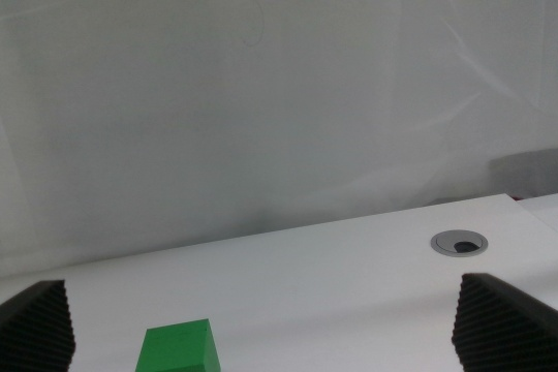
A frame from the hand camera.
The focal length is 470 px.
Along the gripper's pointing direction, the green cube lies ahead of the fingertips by 6.7 inches.
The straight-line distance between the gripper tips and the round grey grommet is 17.6 inches.
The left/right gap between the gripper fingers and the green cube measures 2.2 inches left.
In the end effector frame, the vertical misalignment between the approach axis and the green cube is 6.0 inches down.
